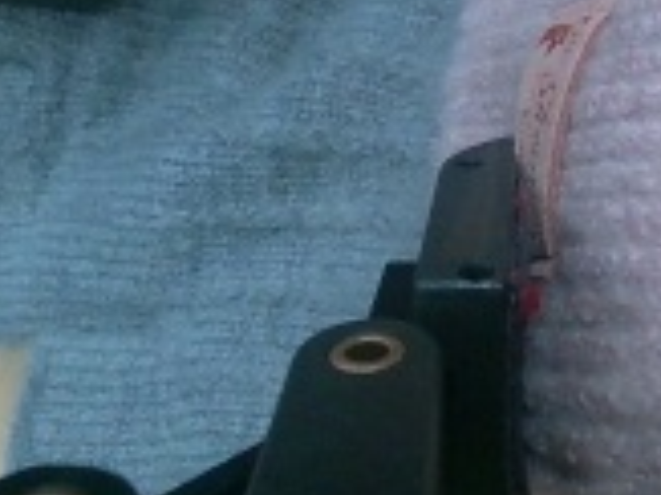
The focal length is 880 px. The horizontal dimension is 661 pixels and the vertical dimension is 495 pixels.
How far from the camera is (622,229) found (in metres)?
0.089

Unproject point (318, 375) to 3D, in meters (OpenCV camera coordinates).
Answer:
(-0.001, 0.010, 0.072)

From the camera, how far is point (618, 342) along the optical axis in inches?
3.35

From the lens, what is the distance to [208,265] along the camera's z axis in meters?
0.147

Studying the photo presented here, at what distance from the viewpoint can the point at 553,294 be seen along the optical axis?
92 mm

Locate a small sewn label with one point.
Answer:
(561,83)

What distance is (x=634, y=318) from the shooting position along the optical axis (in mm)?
85

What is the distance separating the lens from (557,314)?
91 mm

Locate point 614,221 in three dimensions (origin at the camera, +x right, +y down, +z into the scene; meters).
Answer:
(0.030, -0.003, 0.089)

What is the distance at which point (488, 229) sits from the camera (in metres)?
0.084

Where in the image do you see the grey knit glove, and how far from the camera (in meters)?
(216, 188), 0.150 meters

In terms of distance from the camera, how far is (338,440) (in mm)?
64
